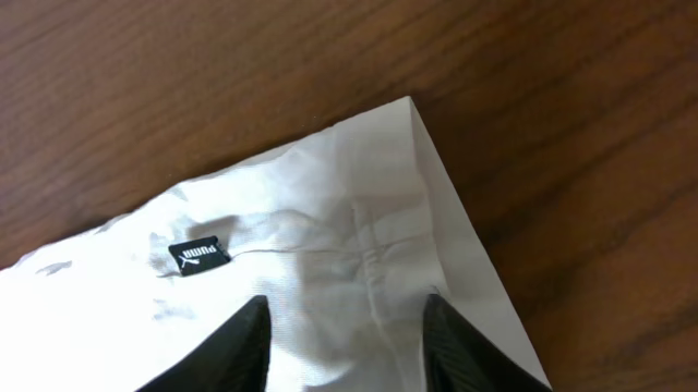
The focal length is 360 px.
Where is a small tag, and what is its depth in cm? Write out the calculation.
Pixel: (200, 256)
Endpoints: (195, 239), (204, 271)
Apparent size = √((204 - 195)² + (271 - 239)²) = 33 px
Actual size ≈ 1.1 cm
Distance = focal length · actual size / apparent size = 360 · 1.1 / 33 = 12.0 cm
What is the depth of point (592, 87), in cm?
10.0
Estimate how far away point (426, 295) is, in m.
0.098
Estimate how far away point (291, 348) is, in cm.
11.0
